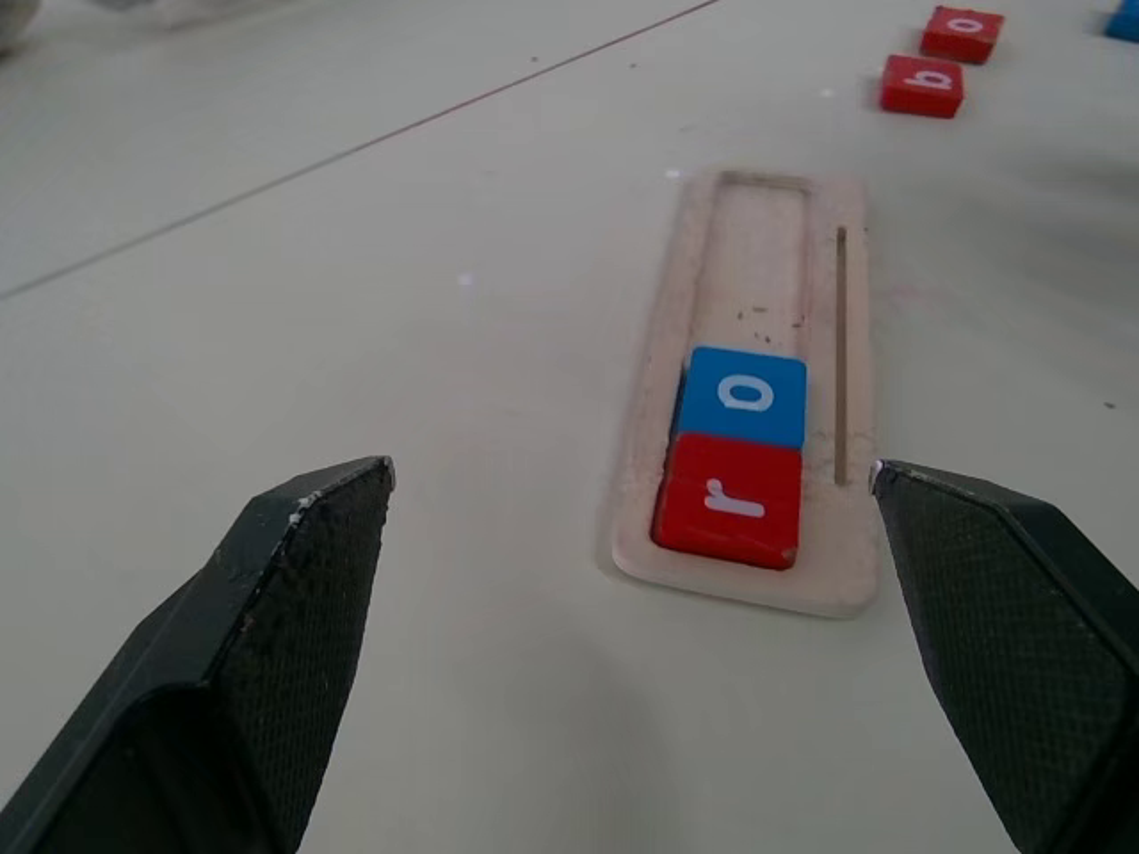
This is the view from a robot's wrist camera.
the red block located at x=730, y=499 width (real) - 3 centimetres.
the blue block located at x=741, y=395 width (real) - 3 centimetres.
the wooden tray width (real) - 6 centimetres.
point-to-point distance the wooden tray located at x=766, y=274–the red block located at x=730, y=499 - 9 centimetres.
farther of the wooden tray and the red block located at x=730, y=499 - The wooden tray.
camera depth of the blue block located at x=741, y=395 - 18 centimetres.
